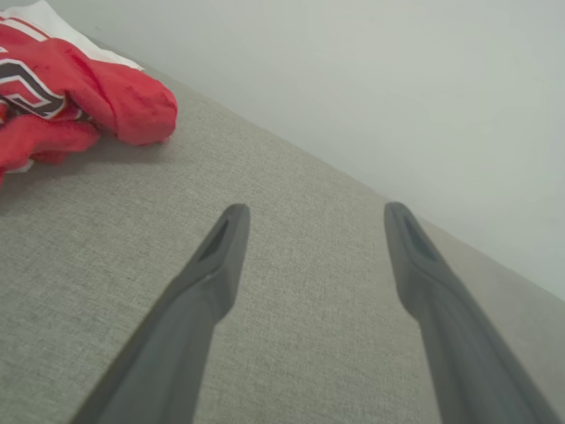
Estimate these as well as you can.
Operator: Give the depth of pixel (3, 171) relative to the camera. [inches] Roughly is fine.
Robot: 8 in
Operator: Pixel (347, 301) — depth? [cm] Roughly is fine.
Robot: 29 cm
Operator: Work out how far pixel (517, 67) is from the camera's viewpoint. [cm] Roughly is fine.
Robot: 48 cm
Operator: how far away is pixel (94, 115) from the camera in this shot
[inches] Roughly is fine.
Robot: 9 in
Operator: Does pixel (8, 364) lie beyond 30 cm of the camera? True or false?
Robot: false
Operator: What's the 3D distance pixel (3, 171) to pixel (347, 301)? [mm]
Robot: 247 mm
